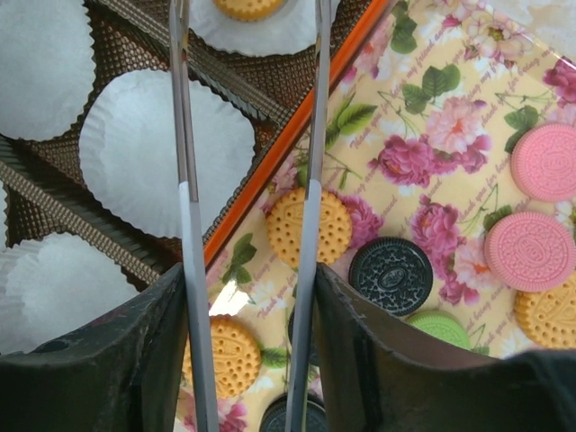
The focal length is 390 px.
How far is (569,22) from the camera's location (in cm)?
23.5

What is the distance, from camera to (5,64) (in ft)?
0.737

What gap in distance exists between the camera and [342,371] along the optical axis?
0.099 m

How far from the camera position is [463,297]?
0.237m

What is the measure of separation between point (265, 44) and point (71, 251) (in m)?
0.166

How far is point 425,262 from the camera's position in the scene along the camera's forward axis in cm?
22.3

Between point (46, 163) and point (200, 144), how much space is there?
0.310 feet

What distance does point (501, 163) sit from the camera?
0.766 ft

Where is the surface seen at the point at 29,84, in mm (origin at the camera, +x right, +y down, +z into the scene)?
(-159, -81, 227)

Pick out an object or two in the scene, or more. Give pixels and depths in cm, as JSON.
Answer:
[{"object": "floral tray", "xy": [430, 99], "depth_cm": 23.2}]

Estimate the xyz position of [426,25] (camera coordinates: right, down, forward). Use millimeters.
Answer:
(79, -110, 229)

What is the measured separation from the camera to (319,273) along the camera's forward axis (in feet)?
0.446

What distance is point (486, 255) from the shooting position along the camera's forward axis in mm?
228

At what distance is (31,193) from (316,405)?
198 millimetres

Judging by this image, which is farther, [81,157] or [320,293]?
[81,157]

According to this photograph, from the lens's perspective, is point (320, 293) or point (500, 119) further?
point (500, 119)

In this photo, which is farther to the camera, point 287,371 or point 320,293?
point 287,371

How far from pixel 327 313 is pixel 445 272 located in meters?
0.143
